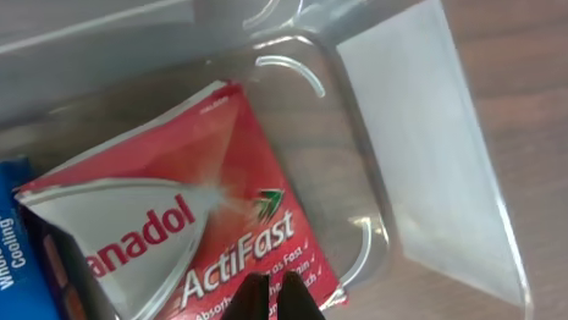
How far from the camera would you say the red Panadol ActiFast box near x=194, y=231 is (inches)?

roughly 4.2 in

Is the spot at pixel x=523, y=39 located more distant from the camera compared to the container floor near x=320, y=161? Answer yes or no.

yes

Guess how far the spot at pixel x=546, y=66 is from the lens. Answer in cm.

roughly 19.7 cm

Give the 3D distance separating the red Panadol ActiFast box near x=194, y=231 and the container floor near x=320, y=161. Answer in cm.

roughly 7.3 cm

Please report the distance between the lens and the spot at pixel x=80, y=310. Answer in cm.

roughly 11.7 cm

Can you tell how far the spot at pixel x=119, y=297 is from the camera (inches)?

roughly 3.9 in

